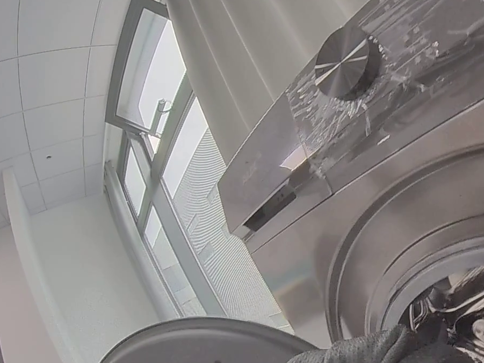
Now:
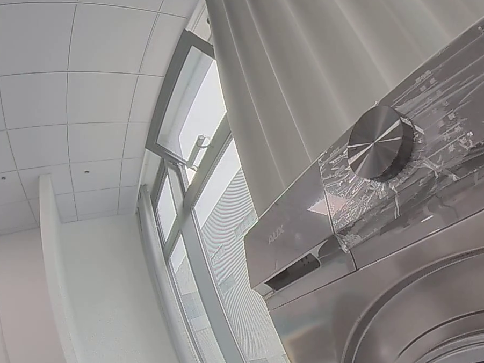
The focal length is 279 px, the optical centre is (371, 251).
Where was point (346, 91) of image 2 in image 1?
[309, 34]
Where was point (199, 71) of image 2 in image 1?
[153, 34]
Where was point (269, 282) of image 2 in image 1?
[247, 223]
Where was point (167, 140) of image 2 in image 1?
[127, 111]
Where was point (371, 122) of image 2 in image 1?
[338, 44]
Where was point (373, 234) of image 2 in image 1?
[346, 155]
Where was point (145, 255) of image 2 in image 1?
[119, 233]
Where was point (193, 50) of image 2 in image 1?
[146, 12]
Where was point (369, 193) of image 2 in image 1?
[339, 113]
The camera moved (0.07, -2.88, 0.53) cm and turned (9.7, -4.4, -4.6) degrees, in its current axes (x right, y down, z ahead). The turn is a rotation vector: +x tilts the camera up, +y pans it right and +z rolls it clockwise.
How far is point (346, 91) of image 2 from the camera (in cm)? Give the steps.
Match in image 1: (309, 34)
Lens distortion: too large to triangulate
Estimated depth ~ 84.1 cm
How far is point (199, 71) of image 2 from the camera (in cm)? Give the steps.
Match in image 1: (153, 34)
Lens distortion: too large to triangulate
Estimated depth ~ 179.8 cm
